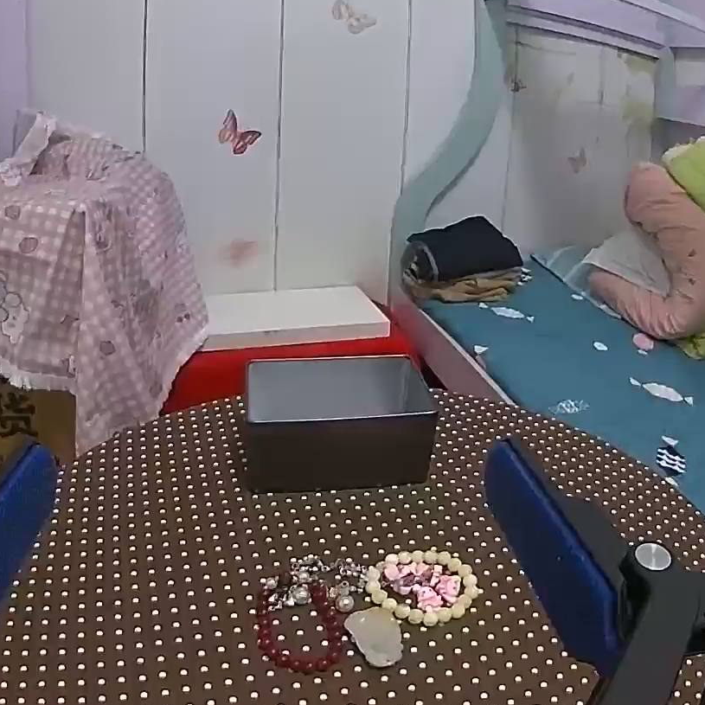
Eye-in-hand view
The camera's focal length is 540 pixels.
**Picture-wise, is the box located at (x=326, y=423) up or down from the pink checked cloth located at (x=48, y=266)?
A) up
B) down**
B

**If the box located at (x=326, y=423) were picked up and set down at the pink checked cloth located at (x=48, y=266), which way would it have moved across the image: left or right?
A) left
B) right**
A

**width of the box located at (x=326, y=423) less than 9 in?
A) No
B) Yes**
B

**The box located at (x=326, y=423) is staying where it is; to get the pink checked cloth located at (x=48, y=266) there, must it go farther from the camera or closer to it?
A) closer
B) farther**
A

